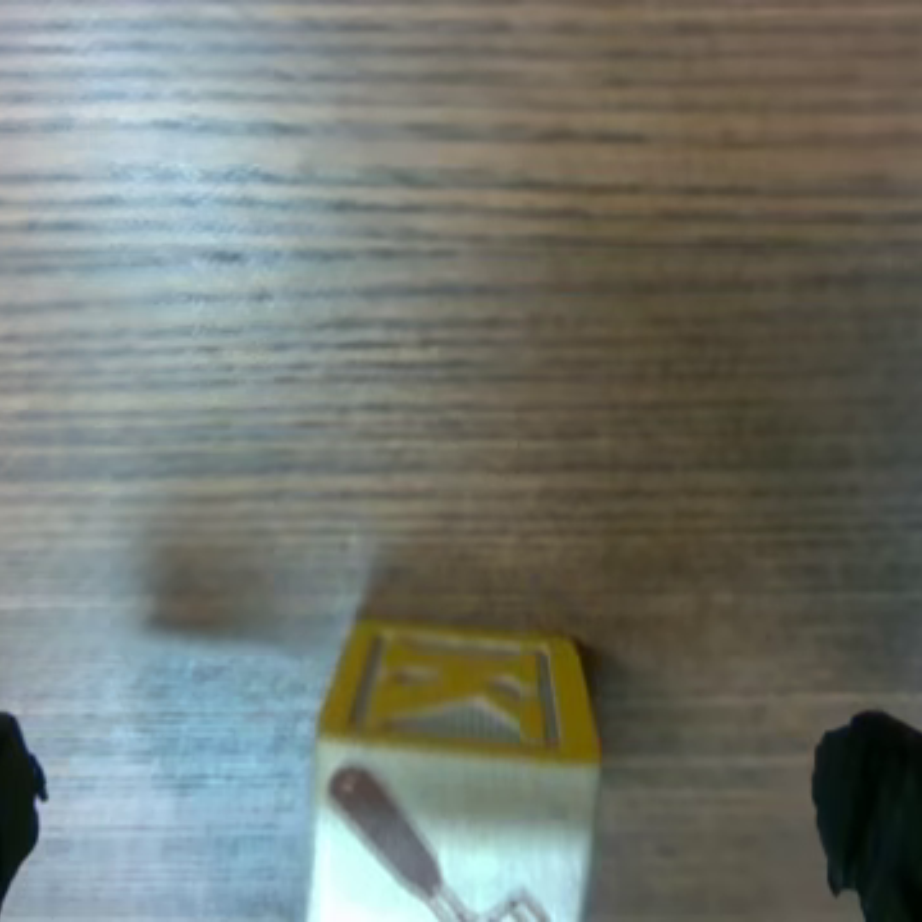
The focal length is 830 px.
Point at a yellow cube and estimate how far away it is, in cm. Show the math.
Location: (457, 731)
Opposite edges: (315, 770), (597, 781)
Apparent span = sqrt((597 - 315)^2 + (781 - 770)^2) = 282 px
True span: about 2.9 cm
Depth = focal length * true span / apparent span = 830 * 2.9 / 282 = 8.5 cm
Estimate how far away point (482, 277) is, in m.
0.10
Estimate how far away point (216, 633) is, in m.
0.12
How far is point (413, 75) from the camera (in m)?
0.10
